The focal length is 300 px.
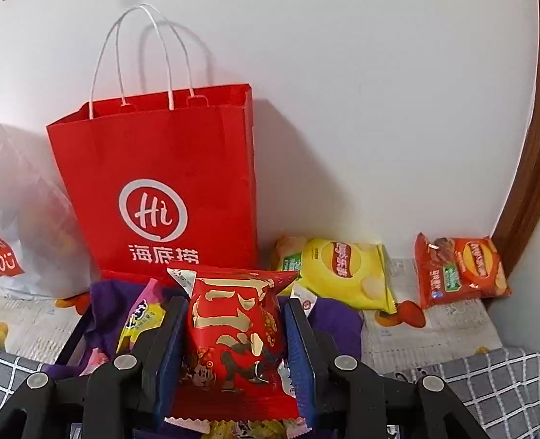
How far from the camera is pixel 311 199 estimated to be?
426mm

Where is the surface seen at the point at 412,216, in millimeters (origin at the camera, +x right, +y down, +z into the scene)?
(231, -6, 443)

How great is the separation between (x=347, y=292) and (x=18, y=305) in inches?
20.59

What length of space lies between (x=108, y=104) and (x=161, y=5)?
14.4cm

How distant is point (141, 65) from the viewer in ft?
1.02

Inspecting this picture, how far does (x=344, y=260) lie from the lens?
1.354ft

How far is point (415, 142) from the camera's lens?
374 millimetres

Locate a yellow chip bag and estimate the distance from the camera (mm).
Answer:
(341, 271), 400 mm

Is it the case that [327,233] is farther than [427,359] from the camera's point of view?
Yes

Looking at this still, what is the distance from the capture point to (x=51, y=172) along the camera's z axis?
0.38 meters

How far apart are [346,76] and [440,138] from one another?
0.545 feet

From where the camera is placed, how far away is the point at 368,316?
384 mm

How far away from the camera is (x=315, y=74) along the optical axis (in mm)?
328

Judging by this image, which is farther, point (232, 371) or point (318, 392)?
point (232, 371)

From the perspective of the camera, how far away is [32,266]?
0.32 m

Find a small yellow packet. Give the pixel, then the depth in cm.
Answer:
[245,431], 21.2 cm

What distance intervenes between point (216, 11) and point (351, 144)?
238 mm

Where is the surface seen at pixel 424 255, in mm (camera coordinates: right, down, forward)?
(248, 54, 428)

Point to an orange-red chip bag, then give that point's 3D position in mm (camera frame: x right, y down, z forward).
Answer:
(458, 273), at (297, 80, 394)

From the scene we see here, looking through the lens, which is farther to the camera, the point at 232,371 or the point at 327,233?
the point at 327,233
